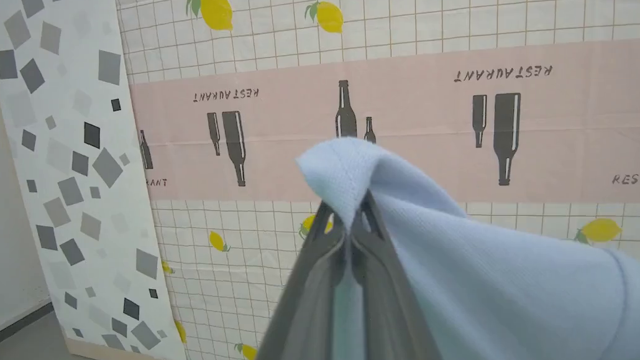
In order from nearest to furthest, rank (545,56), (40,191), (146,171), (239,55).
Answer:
1. (545,56)
2. (239,55)
3. (146,171)
4. (40,191)

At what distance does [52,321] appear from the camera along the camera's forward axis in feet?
4.419

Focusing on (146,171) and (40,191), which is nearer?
(146,171)

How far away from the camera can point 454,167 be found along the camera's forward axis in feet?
2.022

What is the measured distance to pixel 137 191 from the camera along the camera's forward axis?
0.842m

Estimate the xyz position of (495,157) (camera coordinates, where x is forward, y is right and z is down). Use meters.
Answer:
(0.591, 0.356, -0.046)

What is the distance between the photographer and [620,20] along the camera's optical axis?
0.480 meters

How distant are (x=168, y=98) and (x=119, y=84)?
14.9 cm

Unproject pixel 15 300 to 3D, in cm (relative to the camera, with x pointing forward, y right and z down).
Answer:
(130.2, -131.2, 51.8)

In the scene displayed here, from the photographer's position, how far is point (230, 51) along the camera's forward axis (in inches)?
26.79

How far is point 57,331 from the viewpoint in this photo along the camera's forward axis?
1.282 m

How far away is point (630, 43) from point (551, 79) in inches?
5.73

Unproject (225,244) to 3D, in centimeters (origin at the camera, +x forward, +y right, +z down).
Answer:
(80.9, -24.7, 16.8)

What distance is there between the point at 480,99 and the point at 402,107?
0.496 ft

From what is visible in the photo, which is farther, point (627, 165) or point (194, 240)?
point (194, 240)

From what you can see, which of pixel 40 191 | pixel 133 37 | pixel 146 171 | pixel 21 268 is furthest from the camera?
pixel 21 268

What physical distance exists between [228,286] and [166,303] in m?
0.235

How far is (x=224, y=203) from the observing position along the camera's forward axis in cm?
78.0

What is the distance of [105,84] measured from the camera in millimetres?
787

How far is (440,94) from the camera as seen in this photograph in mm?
592

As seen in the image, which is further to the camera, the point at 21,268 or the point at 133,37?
the point at 21,268

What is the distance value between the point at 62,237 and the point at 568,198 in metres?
1.381

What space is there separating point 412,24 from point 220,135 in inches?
19.35
